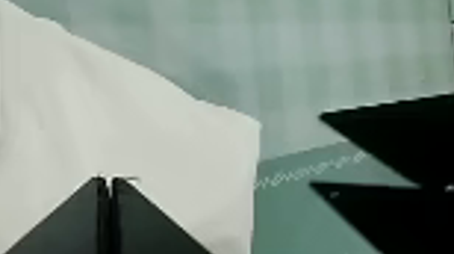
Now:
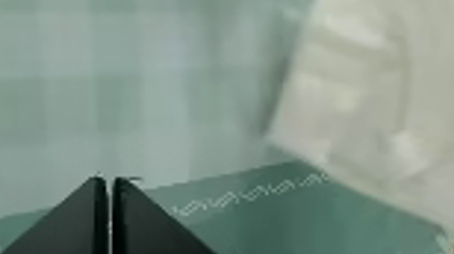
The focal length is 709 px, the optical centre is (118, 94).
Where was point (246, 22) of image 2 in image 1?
[184, 30]
